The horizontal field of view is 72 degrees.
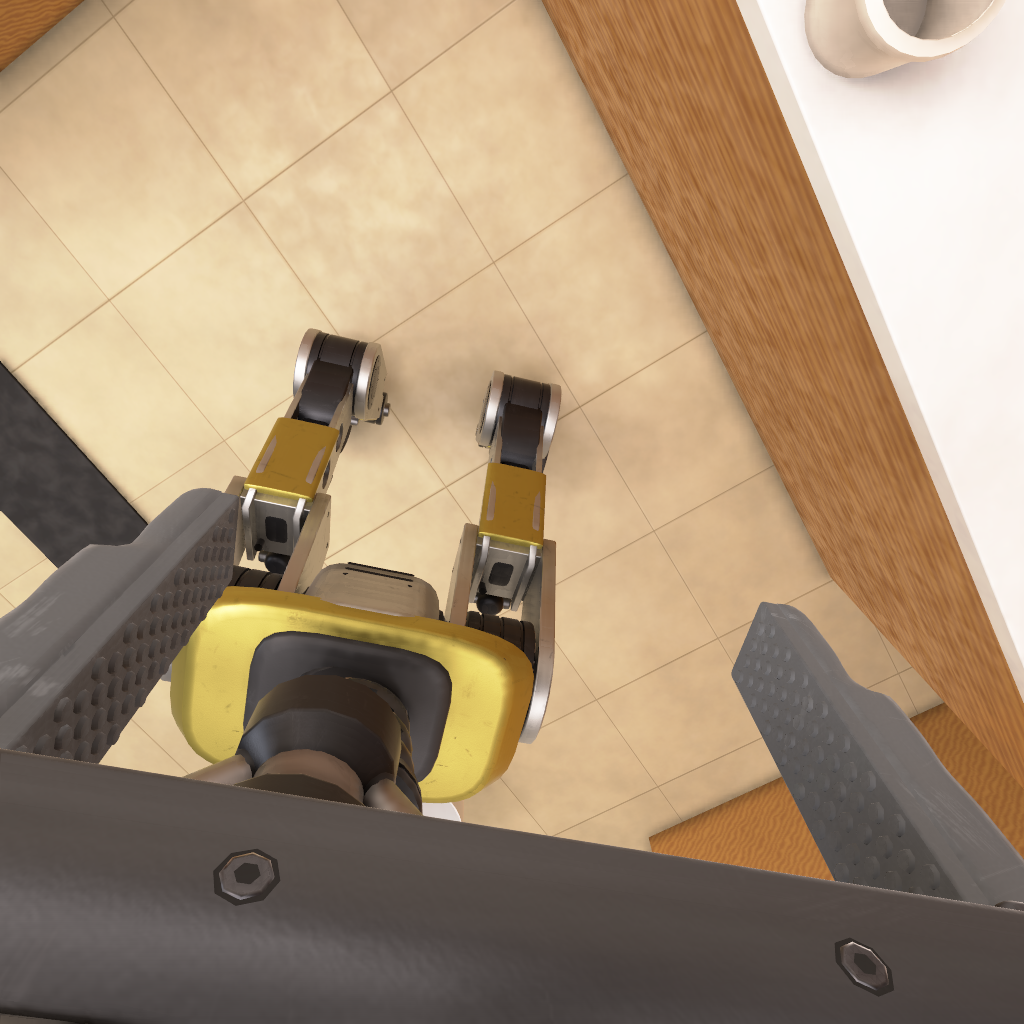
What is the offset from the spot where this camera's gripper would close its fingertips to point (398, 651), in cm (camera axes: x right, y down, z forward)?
(-8.7, 9.3, 40.5)

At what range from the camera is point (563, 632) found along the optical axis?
161.3 cm

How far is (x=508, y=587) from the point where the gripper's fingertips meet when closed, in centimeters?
62.6

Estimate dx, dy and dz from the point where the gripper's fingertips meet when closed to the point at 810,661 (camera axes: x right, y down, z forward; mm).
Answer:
(59, 11, -19)

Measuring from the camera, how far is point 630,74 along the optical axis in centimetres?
89.6

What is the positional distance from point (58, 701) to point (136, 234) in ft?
4.71

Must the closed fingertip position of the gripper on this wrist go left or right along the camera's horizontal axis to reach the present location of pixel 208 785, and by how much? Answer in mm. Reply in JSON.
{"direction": "left", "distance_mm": 23}

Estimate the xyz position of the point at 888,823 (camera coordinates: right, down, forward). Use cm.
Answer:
(5.4, 4.4, 10.1)

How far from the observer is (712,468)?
146.5 cm

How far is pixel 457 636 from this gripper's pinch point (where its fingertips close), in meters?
0.42

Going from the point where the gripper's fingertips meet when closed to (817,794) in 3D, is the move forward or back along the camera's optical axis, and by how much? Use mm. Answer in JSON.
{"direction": "back", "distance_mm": 32}

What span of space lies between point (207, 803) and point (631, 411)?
139.9 centimetres

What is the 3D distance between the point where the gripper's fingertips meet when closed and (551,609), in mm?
534

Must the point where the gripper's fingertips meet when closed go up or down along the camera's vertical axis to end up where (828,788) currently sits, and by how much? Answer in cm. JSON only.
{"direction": "down", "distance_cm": 2.9}

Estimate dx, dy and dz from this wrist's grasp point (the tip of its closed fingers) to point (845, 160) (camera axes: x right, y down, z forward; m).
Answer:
(0.201, -0.226, 0.270)

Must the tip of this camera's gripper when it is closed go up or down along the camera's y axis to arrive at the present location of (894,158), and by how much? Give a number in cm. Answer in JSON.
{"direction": "up", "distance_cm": 22.7}

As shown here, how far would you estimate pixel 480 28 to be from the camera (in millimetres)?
1158

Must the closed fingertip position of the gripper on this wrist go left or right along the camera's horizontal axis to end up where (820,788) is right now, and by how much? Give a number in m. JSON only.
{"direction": "right", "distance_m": 0.054}

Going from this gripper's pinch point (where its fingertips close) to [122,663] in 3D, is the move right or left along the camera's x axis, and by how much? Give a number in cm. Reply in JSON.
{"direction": "left", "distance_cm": 5.3}

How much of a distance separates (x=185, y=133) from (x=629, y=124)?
0.75m
